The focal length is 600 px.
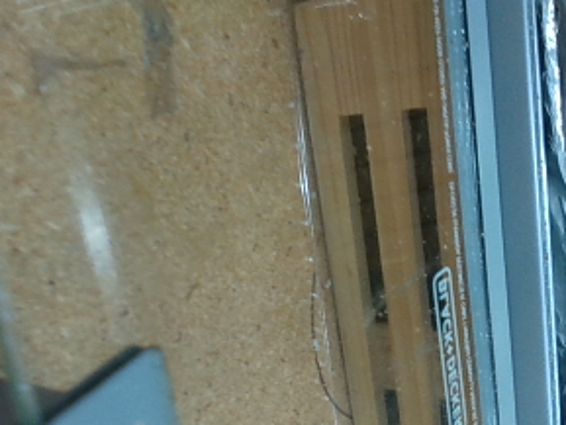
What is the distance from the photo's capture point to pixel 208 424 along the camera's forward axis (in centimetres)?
19.1

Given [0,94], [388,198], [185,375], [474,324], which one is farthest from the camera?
[388,198]

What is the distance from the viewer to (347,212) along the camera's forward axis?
24.0 cm

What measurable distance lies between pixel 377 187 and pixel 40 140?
12.9 cm

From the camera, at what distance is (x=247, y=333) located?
0.207 m

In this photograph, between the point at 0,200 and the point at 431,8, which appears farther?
the point at 431,8

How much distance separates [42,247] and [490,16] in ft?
0.501

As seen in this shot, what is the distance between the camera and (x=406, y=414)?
0.253 metres

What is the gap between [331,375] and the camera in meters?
0.256

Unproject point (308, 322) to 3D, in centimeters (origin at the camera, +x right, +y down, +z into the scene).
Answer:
(1.0, 4.4, 23.9)

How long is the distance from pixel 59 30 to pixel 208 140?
57 mm

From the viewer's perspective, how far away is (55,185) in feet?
0.472

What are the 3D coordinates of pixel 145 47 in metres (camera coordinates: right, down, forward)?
(-0.038, -0.046, 0.167)

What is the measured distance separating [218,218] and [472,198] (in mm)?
84

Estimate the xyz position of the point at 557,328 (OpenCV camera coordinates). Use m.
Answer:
(0.101, 0.042, 0.222)

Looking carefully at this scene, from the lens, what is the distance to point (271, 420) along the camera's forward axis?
21.9cm

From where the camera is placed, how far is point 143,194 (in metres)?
0.167

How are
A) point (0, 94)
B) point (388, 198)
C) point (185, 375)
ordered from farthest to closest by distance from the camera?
point (388, 198) > point (185, 375) > point (0, 94)

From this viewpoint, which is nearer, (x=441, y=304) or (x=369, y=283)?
(x=441, y=304)

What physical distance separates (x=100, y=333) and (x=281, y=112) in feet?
0.345

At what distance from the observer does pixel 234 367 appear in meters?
0.201

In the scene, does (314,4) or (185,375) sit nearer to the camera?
(185,375)
